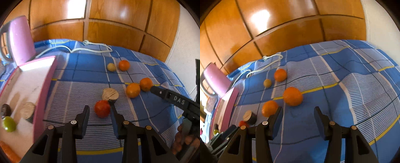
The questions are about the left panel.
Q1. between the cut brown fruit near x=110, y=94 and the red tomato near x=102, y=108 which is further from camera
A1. the cut brown fruit

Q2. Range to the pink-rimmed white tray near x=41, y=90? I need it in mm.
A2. about 107 mm

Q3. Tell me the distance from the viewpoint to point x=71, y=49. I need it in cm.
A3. about 32.8 cm

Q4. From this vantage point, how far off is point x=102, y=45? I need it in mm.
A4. about 365 mm

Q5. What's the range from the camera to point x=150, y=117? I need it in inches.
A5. about 5.4 in

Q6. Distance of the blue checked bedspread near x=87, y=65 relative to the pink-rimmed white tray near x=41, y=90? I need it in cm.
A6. about 16.8 cm

